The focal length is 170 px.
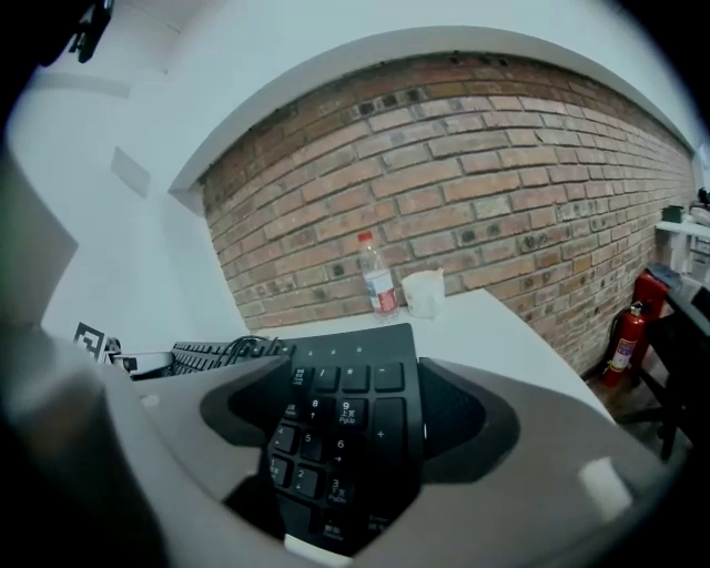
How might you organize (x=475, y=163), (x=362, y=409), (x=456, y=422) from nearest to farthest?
(x=456, y=422) → (x=362, y=409) → (x=475, y=163)

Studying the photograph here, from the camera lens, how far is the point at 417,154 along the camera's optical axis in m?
0.35

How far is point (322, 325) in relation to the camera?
20.19 inches

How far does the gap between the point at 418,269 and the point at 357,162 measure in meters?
0.33

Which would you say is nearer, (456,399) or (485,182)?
(456,399)

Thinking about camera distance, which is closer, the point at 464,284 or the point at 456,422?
the point at 456,422

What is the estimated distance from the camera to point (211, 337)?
0.51m

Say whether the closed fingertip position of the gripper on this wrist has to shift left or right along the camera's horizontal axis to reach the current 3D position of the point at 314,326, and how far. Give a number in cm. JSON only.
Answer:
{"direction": "left", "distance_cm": 12.1}

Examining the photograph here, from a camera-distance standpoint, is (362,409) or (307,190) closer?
(362,409)

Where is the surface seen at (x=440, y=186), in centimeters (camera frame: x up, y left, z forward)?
(23.2, -21.6, 36.3)

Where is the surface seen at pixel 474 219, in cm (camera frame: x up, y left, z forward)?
(15.4, -30.5, 36.3)

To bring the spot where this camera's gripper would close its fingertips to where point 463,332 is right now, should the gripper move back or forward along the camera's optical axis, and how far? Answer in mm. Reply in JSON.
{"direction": "forward", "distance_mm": 176}

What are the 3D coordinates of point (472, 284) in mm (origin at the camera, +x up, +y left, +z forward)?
(-14, -322, 406)

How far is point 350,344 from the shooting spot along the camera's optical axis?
11.4 cm

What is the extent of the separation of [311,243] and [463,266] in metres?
0.43

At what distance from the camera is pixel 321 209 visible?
0.45m

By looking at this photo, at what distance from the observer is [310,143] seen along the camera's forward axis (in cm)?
39.8

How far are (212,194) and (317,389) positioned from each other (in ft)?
2.64

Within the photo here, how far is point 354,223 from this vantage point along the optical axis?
1.432ft

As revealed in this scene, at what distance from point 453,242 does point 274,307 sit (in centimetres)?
61.1

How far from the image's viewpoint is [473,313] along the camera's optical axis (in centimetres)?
32.1

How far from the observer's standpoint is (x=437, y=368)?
0.262ft

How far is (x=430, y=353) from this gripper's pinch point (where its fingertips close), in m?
0.23

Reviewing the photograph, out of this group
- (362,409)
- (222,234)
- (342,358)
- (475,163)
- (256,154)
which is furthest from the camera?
(222,234)

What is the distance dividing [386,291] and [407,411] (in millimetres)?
307

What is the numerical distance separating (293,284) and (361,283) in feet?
0.74

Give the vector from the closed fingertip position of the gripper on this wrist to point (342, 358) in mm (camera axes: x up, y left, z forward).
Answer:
(-1, 1, 1)
